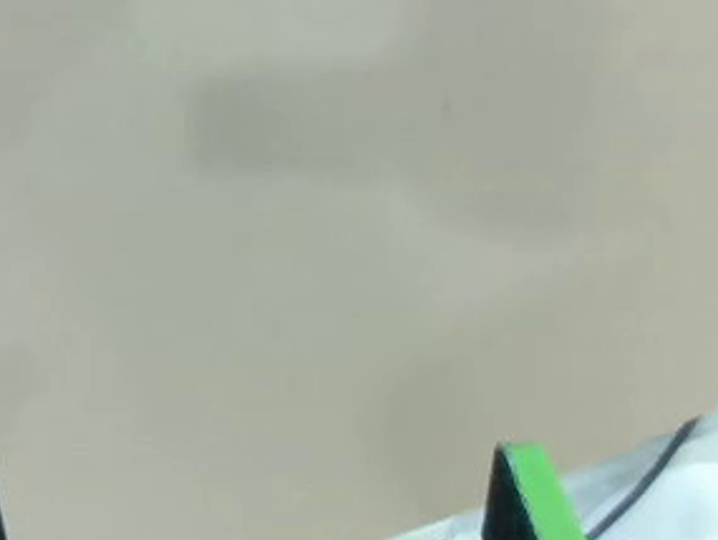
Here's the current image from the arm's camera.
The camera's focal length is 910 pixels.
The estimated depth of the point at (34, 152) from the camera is 11.4 inches.
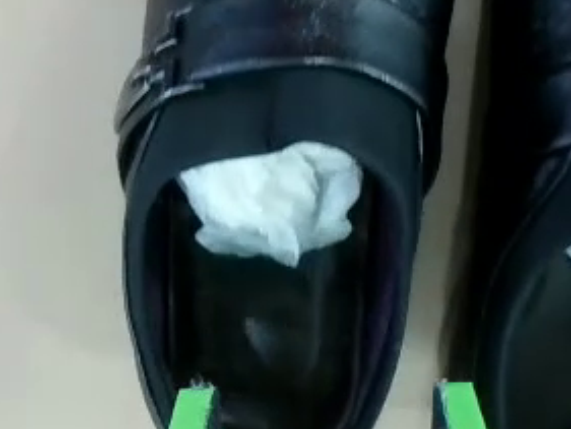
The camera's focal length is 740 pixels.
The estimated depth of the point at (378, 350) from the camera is 7.1 inches.
